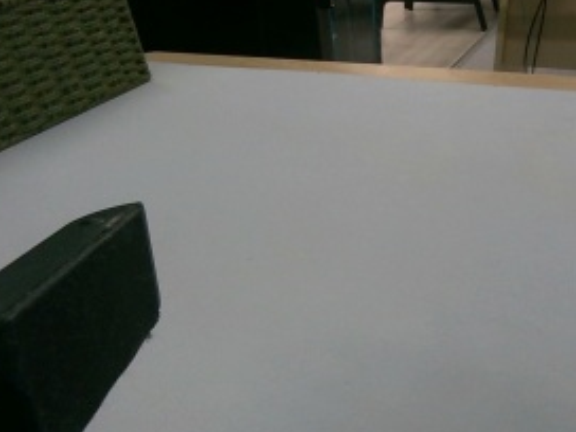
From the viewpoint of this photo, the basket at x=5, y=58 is 459 millimeters away.
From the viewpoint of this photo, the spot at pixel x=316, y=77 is 525 millimeters away.
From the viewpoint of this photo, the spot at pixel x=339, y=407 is 178 millimeters away.
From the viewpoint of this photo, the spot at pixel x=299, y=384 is 190 millimeters away.
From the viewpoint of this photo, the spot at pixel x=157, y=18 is 1401 millimeters away.
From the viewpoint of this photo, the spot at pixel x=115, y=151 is 432 millimeters away.
